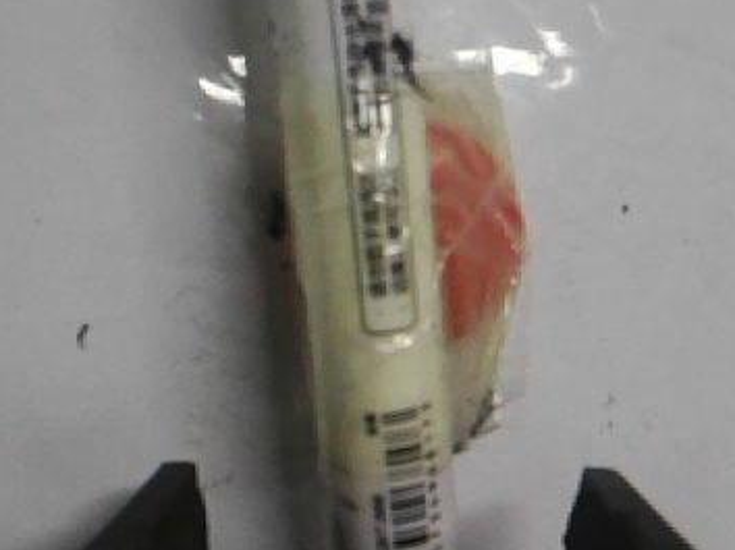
What's the distance to point 522,353 from the camera position? A rough figure will do.
~14cm

What's the distance to point 204,293 from the camera position? A rough figure will do.
~13cm

What's the distance to point 576,343 from the camera position? A rough figure will do.
~15cm

What's the distance to point 711,21 from the camera position? A rough figure will do.
~14cm

What's the distance to point 90,17 from the camera position? A rough figure will do.
~12cm

What's the distance to point 468,335 from the camera position? A rough figure will do.
~12cm

Let me know the depth of point 144,351. A rough figure will do.
~13cm

How long would a straight line from point 144,351 to point 522,353 be? A rough figure will do.
~5cm

